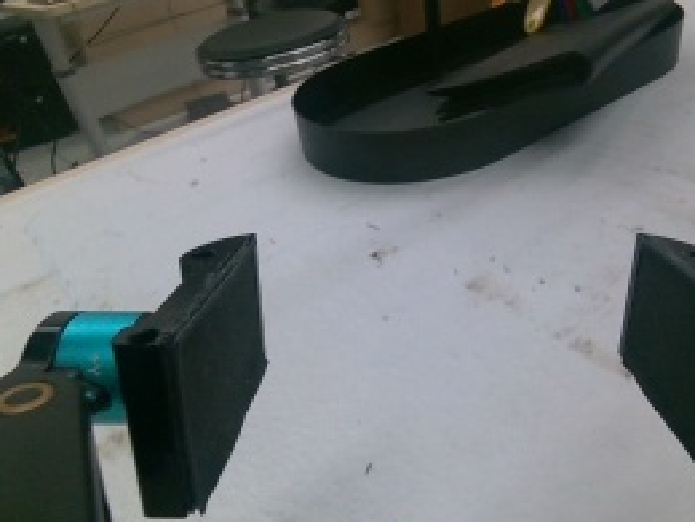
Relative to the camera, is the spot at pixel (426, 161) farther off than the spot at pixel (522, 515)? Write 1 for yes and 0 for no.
1

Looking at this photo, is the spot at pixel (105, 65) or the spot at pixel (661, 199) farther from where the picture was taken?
spot at pixel (105, 65)

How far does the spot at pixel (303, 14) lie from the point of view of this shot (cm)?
129.0

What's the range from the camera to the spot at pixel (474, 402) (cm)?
18.4

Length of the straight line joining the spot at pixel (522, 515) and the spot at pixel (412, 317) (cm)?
9.0

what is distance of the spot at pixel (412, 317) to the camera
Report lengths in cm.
22.4

